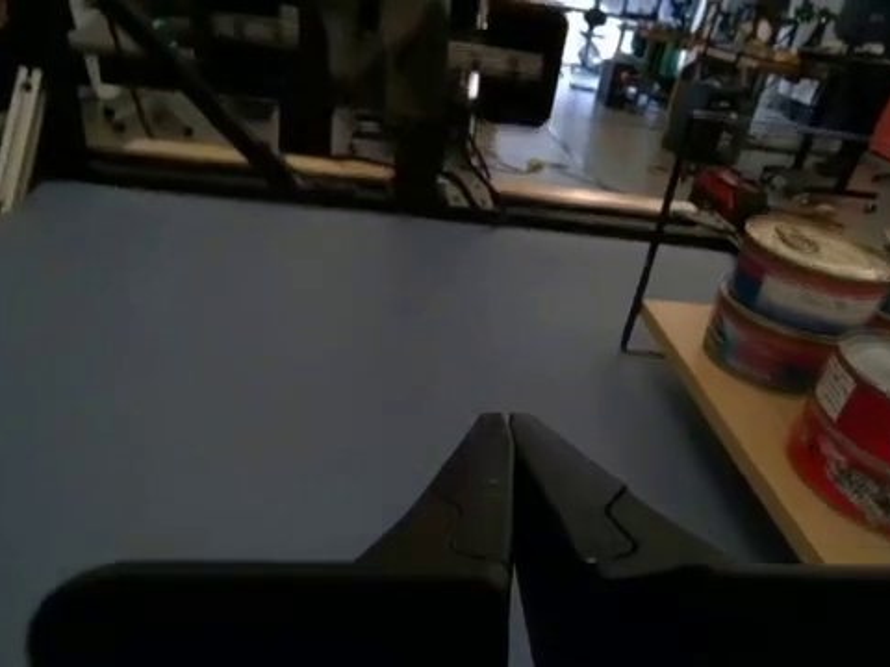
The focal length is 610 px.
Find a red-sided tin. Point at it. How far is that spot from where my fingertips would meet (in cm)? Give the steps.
Where the fingertips would meet: pixel (503, 441), depth: about 10.9 cm
Red-sided tin: pixel (772, 354), depth: about 35.9 cm
Ahead = object depth - fingertip depth = 35.9 - 10.9 = 25.0 cm
Right of the fingertips: about 18.3 cm
Down from the fingertips: about -0.9 cm
Distance = sqrt(ahead^2 + right^2 + down^2) = sqrt(25.0^2 + 18.3^2 + (-0.9)^2) = 31.0 cm
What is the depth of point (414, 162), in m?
0.640
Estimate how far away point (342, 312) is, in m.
0.471
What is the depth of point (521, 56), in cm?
30.6
